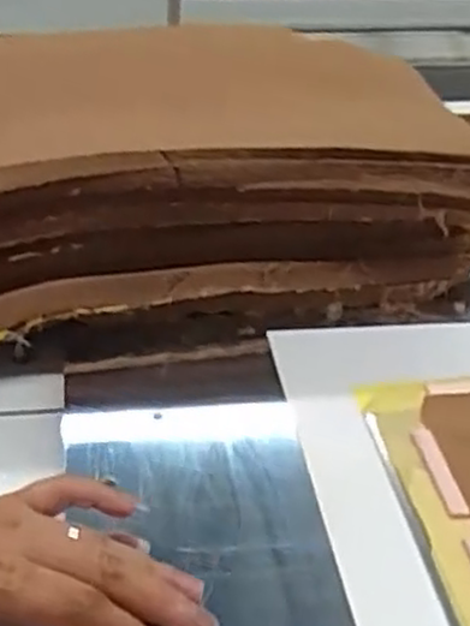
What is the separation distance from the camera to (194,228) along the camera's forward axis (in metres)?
0.516

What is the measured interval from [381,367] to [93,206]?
8.14 inches

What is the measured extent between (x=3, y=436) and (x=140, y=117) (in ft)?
0.817

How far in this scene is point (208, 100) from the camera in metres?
0.609

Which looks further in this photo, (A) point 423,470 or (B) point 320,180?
(B) point 320,180

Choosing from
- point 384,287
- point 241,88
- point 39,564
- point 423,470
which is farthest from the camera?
point 241,88

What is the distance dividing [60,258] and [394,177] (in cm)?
20.5

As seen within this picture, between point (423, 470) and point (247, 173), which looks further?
point (247, 173)

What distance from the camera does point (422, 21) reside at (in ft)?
3.652

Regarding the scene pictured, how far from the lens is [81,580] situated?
0.337 meters

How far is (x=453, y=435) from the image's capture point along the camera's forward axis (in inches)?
18.26

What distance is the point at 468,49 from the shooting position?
44.80 inches

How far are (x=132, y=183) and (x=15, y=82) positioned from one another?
0.657 feet

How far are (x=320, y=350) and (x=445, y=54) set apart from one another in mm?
732

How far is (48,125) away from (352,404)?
29.8 cm

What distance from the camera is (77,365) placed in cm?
52.3

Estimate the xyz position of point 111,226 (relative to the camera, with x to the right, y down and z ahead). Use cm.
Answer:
(-7.3, -5.1, 50.0)

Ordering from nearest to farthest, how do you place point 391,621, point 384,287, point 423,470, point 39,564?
point 39,564 → point 391,621 → point 423,470 → point 384,287

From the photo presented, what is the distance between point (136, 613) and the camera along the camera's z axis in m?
0.342

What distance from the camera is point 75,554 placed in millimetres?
345

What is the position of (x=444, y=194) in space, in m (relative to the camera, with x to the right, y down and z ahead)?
(0.124, -0.071, 0.527)

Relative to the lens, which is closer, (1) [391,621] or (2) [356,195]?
(1) [391,621]

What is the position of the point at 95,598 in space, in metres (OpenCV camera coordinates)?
(-0.055, 0.113, 0.333)
